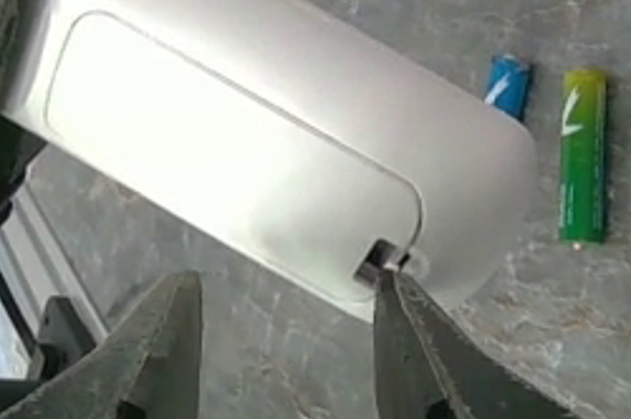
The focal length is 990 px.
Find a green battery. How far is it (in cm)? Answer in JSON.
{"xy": [586, 84], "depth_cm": 23.8}
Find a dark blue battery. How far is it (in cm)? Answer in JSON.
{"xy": [508, 76], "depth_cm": 26.2}
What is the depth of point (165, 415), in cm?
12.5
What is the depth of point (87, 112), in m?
0.156
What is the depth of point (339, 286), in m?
0.158
